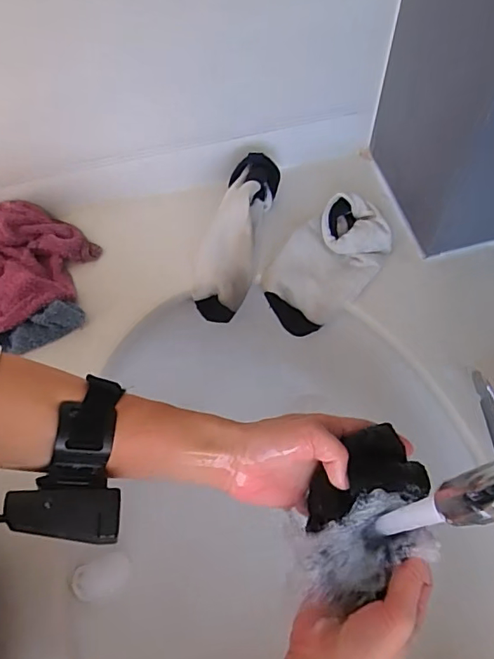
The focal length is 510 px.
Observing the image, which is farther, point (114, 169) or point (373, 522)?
point (114, 169)

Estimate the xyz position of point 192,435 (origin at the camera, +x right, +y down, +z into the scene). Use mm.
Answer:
(-38, 74, 355)

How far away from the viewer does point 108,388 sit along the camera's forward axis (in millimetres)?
340

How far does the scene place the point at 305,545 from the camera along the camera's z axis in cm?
36.1

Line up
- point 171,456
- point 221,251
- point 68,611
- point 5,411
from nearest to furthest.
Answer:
point 5,411 < point 171,456 < point 68,611 < point 221,251

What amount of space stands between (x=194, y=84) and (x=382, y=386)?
1.278 feet

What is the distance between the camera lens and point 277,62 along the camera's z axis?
1.637ft

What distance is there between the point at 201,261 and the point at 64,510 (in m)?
0.285

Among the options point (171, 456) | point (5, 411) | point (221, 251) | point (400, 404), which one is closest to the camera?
point (5, 411)

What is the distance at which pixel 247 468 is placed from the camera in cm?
36.0

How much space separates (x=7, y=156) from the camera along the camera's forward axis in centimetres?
52.7

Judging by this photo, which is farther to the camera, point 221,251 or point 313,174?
point 313,174

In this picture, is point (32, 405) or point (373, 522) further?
point (373, 522)

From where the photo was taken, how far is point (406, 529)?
0.357 metres

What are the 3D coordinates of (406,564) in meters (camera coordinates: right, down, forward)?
(0.110, 0.162, 0.351)

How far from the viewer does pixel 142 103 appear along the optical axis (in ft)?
1.671

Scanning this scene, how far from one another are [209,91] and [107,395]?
330 millimetres

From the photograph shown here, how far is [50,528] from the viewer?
1.060 feet

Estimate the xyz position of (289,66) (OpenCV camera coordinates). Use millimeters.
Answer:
(42, -262, 505)

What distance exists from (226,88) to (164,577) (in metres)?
0.463

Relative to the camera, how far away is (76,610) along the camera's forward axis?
413 mm

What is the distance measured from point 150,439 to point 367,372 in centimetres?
33.3

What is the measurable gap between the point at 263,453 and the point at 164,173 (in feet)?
1.143
